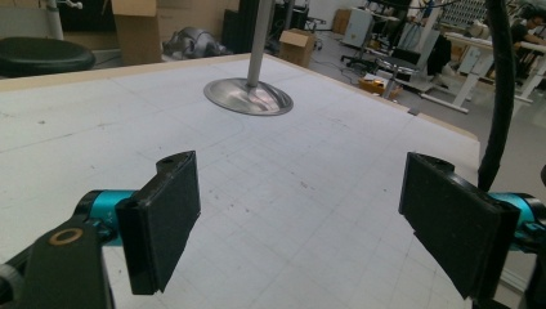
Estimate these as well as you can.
Query: Out of the point at [383, 112] and the point at [99, 53], which one is the farther away?
Result: The point at [99, 53] lies farther out.
Query: Please compare the point at [229, 218] and the point at [161, 211] and say which is nearer to the camera.
Result: It's the point at [161, 211].
Query: Who's farther from the camera here, the point at [295, 204] or the point at [406, 27]?
Result: The point at [406, 27], I'd say.
Query: What depth does the camera see the point at [529, 171] at? (in centimetres)
Result: 205.4 cm from the camera.
Query: Estimate the distance that separates the point at [99, 53] and the point at [406, 27]. (in centimetres)
Result: Straight line: 320.8 cm.
